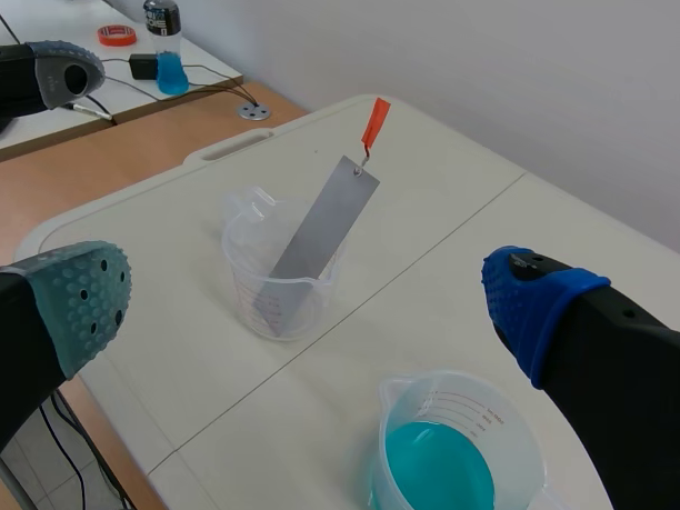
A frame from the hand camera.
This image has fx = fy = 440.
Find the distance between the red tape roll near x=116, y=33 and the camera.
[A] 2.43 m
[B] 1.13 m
B
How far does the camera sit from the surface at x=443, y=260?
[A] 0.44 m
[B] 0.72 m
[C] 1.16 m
A
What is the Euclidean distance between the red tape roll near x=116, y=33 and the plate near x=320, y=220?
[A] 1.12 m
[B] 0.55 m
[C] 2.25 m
A
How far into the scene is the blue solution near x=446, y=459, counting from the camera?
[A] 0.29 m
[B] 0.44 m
A
